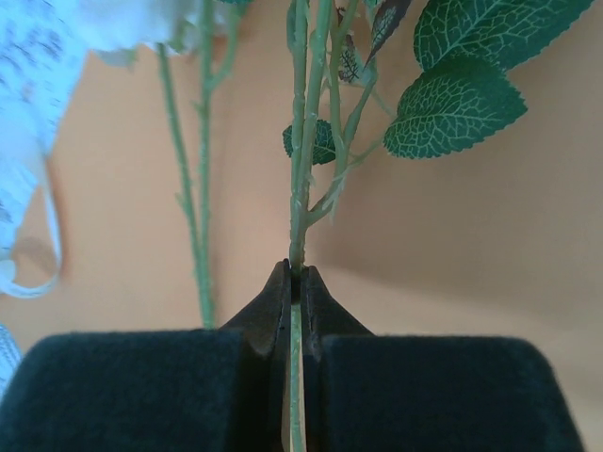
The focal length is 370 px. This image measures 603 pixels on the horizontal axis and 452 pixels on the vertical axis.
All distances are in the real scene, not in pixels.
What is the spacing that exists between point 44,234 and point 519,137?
317 mm

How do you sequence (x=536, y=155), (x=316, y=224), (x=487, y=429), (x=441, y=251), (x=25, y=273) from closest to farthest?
(x=487, y=429), (x=536, y=155), (x=441, y=251), (x=316, y=224), (x=25, y=273)

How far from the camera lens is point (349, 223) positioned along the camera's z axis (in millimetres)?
145

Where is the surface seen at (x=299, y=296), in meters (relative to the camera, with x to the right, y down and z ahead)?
(-0.001, 0.025, 0.130)

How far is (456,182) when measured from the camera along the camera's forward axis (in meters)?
0.121

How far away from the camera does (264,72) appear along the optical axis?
150mm

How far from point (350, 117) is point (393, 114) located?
0.049 feet

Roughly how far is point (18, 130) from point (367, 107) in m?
0.268

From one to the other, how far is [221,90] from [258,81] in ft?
0.068

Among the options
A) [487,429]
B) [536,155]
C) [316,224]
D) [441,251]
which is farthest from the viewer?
[316,224]

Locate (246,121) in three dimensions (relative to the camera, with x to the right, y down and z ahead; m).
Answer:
(-0.025, -0.045, 0.160)

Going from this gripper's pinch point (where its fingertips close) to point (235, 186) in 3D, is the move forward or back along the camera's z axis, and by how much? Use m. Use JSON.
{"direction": "forward", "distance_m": 0.023}

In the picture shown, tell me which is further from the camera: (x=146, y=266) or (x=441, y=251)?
(x=146, y=266)

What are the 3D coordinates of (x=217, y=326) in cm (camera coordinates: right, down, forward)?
(-4.7, 5.6, 20.2)

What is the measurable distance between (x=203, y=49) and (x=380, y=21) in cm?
8.2

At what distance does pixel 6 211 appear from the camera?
1.013 feet

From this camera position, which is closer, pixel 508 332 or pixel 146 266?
pixel 508 332

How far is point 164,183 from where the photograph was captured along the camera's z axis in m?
0.198

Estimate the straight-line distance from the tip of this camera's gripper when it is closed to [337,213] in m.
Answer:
0.028

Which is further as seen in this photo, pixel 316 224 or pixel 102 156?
pixel 102 156

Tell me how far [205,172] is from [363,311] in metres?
0.097

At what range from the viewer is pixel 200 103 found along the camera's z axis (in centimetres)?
17.3

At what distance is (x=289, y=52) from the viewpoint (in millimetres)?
141

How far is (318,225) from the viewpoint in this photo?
153 mm

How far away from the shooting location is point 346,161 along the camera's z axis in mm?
134

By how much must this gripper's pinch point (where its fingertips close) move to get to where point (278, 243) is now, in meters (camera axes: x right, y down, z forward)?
(-0.009, -0.011, 0.017)

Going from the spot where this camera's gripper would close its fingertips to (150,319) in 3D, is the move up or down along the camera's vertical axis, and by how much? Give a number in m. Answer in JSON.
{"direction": "down", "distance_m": 0.042}
